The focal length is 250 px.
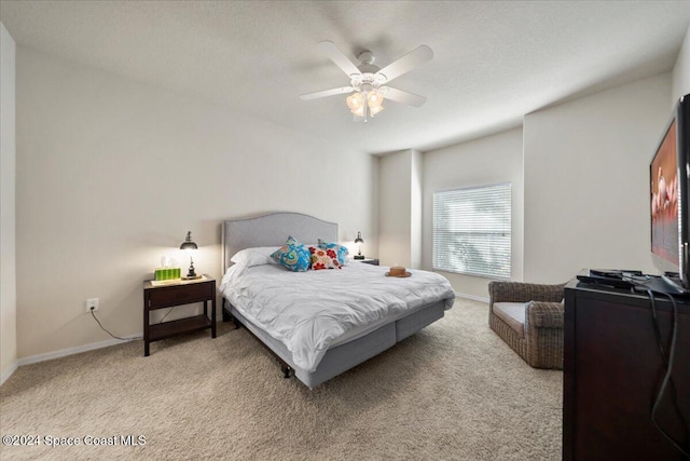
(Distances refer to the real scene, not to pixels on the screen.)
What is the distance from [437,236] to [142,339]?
15.0ft

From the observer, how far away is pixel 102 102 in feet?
8.18

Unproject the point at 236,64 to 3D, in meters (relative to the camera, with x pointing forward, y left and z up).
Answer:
(2.34, 1.02, 1.56)

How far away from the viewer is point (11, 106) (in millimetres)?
2047

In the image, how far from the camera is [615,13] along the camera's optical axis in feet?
5.71

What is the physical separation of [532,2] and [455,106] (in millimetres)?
1417

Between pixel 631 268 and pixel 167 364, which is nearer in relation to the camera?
pixel 167 364

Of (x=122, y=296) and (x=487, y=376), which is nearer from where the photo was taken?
(x=487, y=376)

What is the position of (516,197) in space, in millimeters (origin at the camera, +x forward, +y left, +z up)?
(3789, -2614, 508)

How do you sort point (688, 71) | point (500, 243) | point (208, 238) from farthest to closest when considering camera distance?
1. point (500, 243)
2. point (208, 238)
3. point (688, 71)

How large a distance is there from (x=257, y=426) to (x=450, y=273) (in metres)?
3.95

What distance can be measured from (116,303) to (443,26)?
12.8ft

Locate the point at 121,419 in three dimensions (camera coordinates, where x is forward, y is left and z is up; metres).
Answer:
(1.57, 1.41, -1.19)

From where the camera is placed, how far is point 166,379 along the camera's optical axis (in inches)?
77.8

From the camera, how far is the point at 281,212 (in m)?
3.75

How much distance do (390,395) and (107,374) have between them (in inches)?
89.9

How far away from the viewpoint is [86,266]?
2.41m

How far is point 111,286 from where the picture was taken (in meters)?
2.53

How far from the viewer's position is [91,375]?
2.02 meters

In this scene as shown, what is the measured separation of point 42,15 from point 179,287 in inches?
91.4

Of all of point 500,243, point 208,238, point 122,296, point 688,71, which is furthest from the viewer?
point 500,243

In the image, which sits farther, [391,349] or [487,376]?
[391,349]

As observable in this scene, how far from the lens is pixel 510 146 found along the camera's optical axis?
383 cm
